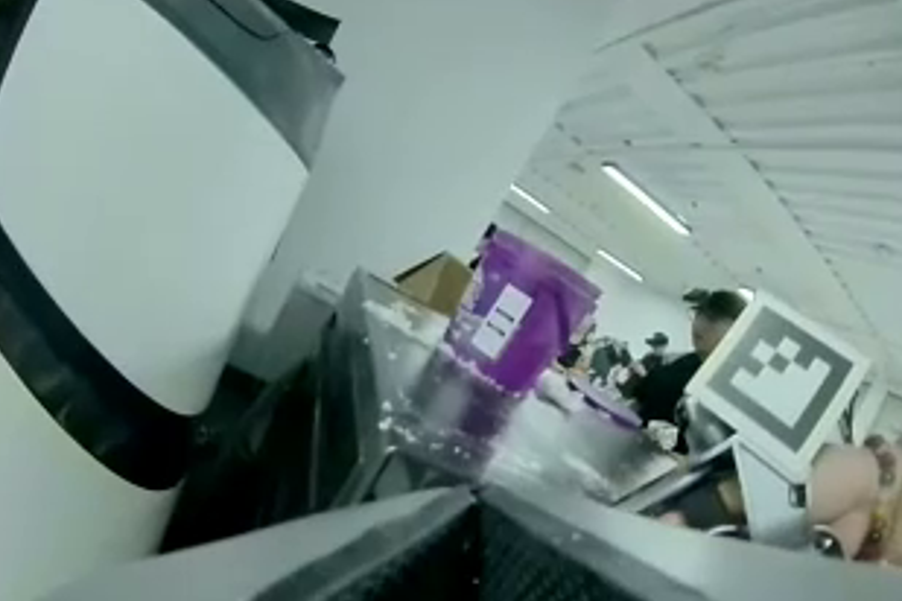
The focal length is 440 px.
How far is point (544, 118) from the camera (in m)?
1.813
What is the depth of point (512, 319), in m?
0.503
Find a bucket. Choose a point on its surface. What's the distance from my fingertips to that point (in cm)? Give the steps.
Where the fingertips would meet: pixel (499, 475), depth ≈ 11.0 cm
Bucket: pixel (529, 304), depth ≈ 50.0 cm
Ahead = object depth − fingertip depth = 50.0 − 11.0 = 39.0 cm
Right of the fingertips ≈ 6.1 cm
Down from the fingertips ≈ -1.7 cm
Straight-line distance = √(ahead² + right² + down²) = √(39.0² + 6.1² + (-1.7)²) = 39.5 cm
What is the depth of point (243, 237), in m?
0.370
